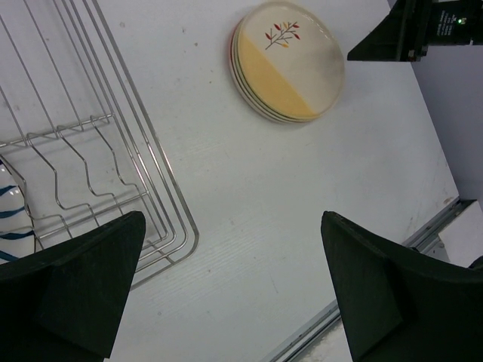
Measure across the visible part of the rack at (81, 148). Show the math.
Actual size ≈ 17.4 cm
Edge pixels: (10, 169), (146, 112)
Size in the image = √((146 - 10)² + (169 - 112)²) = 147 px
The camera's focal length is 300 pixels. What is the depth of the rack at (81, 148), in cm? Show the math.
Distance from the camera = focal length · actual size / size in the image = 300 · 17.4 / 147 = 35.5 cm
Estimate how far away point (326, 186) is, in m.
0.540
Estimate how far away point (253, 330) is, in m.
0.445
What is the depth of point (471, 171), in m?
0.733
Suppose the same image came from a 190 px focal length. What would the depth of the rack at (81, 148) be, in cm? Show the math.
Distance from the camera = focal length · actual size / size in the image = 190 · 17.4 / 147 = 22.5 cm
